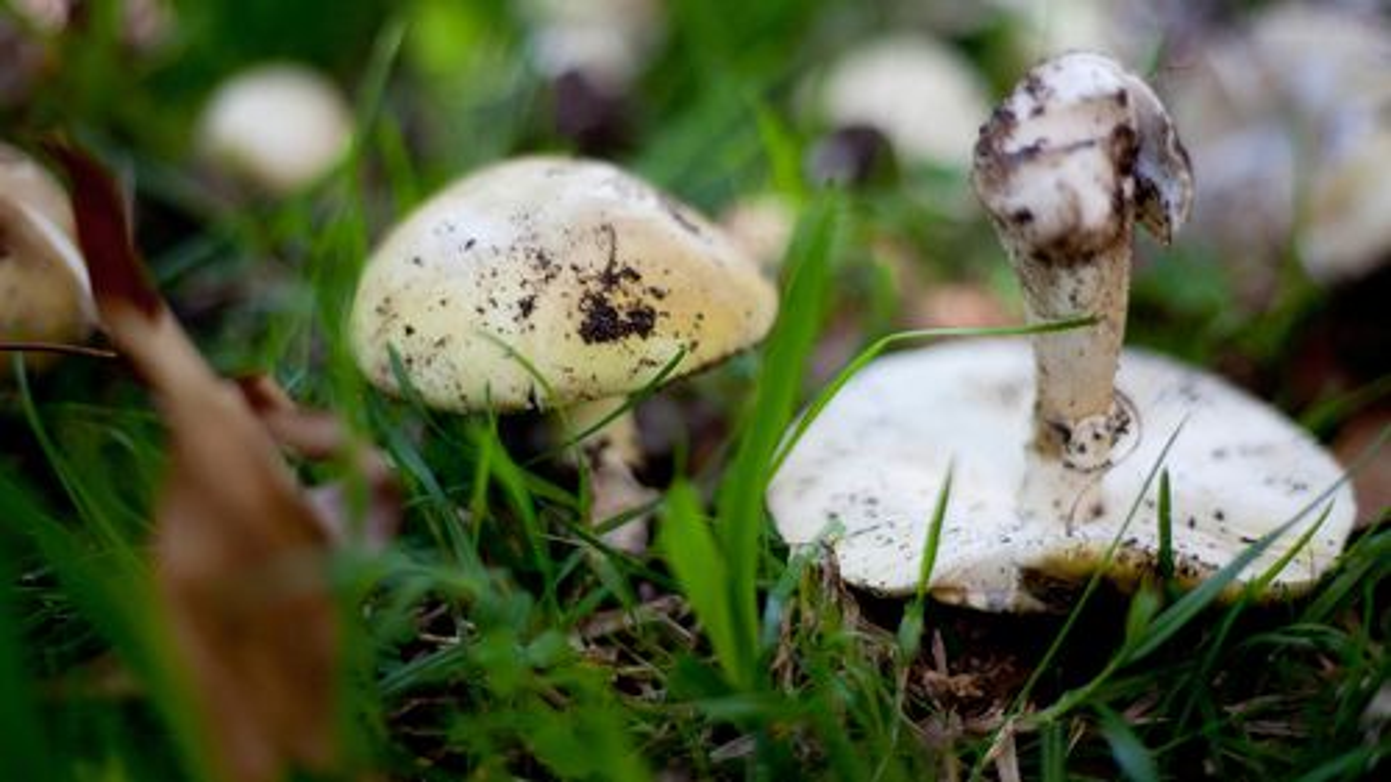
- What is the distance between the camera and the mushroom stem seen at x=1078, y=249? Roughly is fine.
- 0.31m
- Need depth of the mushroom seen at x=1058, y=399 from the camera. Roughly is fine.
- 0.34m
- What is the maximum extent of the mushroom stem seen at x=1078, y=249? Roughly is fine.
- 0.08m
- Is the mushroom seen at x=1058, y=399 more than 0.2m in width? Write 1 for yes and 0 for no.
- 0
